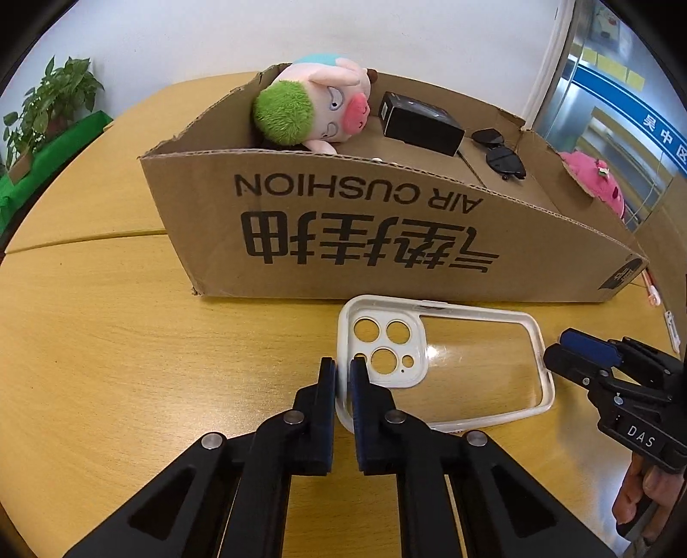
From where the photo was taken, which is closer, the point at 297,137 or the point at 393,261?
the point at 393,261

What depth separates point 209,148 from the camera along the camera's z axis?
0.12 m

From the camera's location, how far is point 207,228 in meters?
0.10

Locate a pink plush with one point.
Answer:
(597,185)

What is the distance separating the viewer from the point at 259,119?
178mm

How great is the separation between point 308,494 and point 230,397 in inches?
2.38

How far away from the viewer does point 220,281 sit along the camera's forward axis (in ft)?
0.41

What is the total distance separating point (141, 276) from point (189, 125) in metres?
0.11

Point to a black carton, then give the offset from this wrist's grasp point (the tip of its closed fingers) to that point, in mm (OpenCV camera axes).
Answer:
(421, 122), offset (98, -243, 127)

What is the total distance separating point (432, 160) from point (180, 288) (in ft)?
0.94

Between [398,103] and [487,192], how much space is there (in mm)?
262

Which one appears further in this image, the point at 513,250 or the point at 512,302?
the point at 512,302

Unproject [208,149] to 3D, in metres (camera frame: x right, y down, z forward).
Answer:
(-0.073, -0.081, 0.116)

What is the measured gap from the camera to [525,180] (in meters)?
0.31

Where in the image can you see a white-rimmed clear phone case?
[414, 344]

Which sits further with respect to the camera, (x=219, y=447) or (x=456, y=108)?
(x=456, y=108)

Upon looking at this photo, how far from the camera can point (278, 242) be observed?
0.11m

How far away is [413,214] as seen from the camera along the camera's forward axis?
0.10m

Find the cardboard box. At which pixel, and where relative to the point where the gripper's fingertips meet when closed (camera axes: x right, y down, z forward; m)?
(387, 223), offset (0.019, -0.064, -0.029)

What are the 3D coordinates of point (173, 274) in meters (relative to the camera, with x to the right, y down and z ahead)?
(-0.109, -0.014, 0.148)

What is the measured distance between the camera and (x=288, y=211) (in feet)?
0.31
